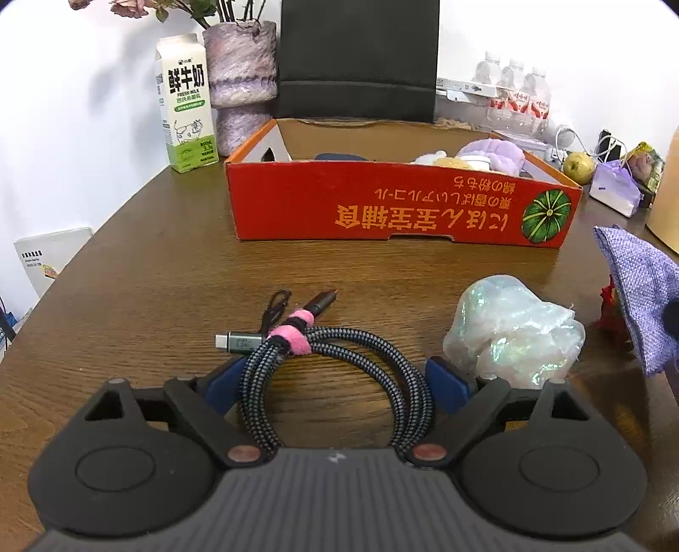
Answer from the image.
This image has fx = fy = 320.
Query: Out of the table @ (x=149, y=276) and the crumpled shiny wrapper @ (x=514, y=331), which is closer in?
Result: the crumpled shiny wrapper
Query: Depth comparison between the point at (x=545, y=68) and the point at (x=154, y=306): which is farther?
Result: the point at (x=545, y=68)
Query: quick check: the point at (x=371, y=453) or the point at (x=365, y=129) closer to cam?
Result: the point at (x=371, y=453)
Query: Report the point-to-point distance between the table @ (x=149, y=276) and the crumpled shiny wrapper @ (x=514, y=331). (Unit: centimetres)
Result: around 25.8 cm
